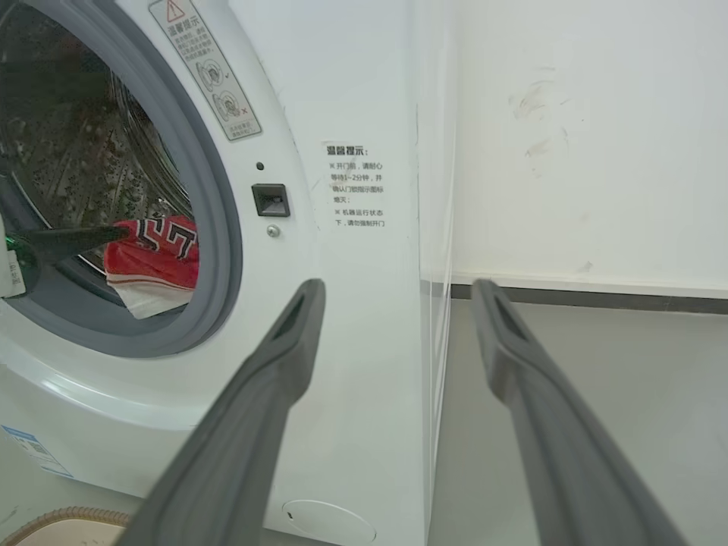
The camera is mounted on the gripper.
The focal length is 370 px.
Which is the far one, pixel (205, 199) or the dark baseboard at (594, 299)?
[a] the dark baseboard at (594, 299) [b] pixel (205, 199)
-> [a]
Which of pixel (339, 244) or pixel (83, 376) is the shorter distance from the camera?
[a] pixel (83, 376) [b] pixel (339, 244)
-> [b]
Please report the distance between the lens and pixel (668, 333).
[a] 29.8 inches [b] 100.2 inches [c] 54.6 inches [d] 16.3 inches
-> [a]
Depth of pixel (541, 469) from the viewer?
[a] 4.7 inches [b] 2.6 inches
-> [b]
